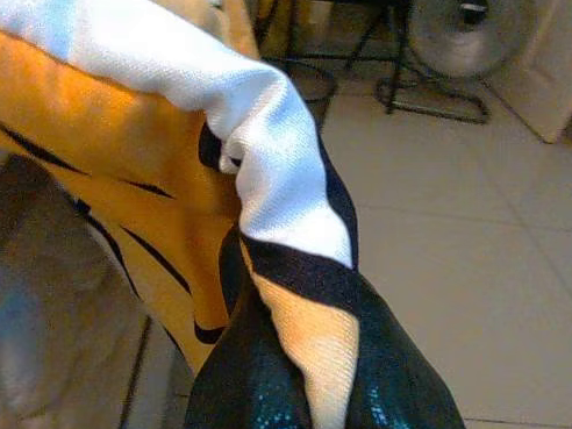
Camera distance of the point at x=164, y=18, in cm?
8.3
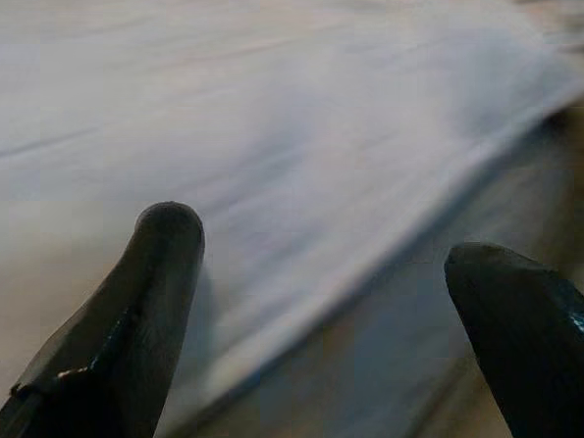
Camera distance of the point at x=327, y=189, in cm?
15.4
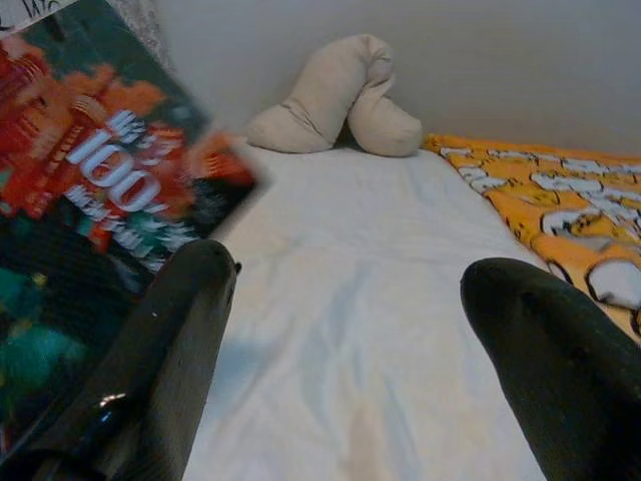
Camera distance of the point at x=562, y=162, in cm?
105.3
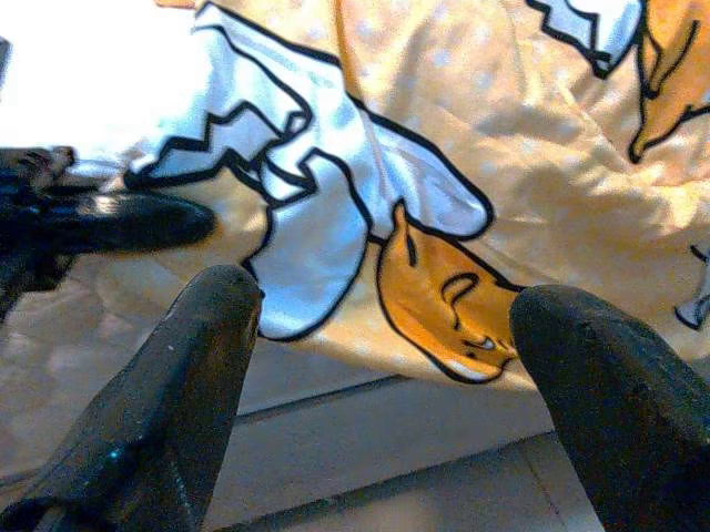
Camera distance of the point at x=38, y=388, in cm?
37.4
